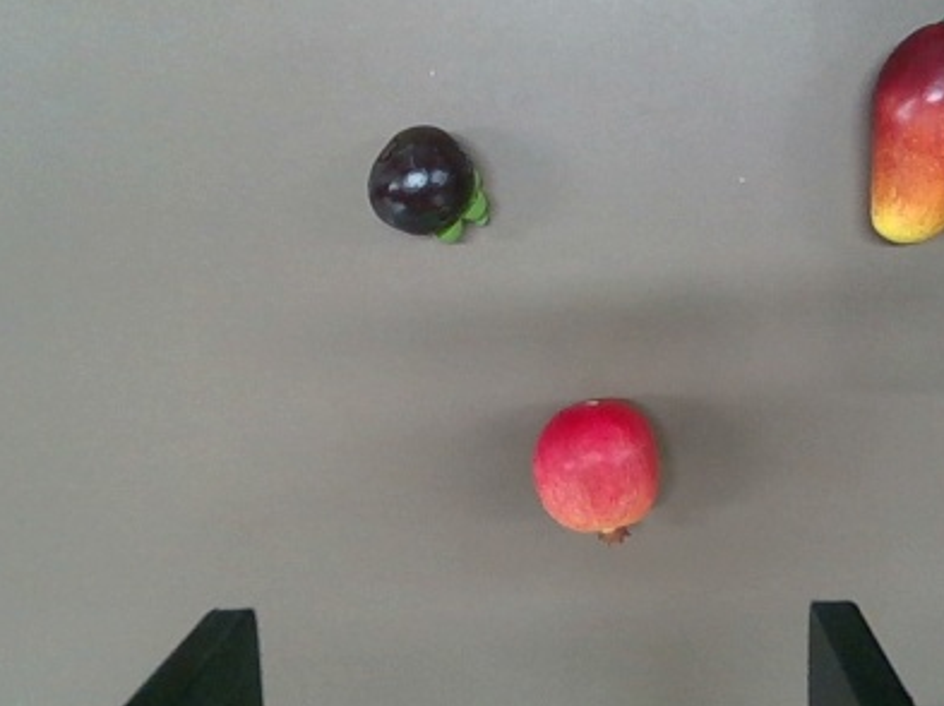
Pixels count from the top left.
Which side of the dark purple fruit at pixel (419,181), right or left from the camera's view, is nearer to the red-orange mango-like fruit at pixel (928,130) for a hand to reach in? right
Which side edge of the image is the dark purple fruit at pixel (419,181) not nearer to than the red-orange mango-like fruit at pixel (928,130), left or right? right
